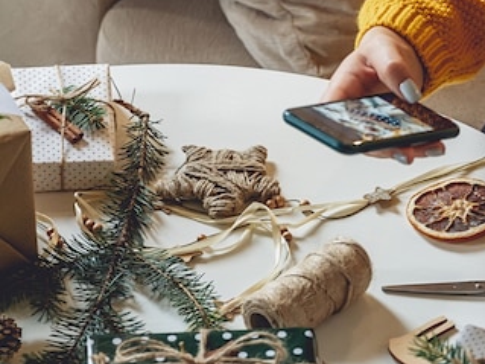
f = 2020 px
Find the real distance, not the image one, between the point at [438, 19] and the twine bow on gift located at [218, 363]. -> around 0.60 metres
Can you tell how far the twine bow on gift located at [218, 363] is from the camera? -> around 1.44 metres
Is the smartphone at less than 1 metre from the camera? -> no
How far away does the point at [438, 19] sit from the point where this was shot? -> around 1.92 metres
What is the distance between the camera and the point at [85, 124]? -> around 1.80 metres
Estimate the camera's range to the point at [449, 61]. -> around 1.93 metres
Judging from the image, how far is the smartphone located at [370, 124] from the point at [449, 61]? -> around 0.24 metres
